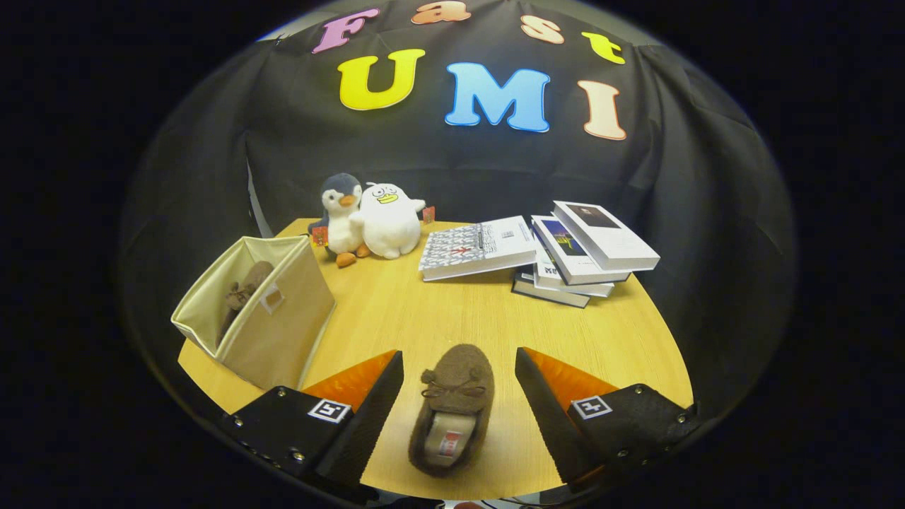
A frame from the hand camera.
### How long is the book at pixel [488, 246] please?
9.3 in.

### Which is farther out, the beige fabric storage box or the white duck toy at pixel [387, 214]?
The white duck toy.

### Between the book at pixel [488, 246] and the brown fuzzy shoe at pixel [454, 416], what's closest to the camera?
The brown fuzzy shoe.

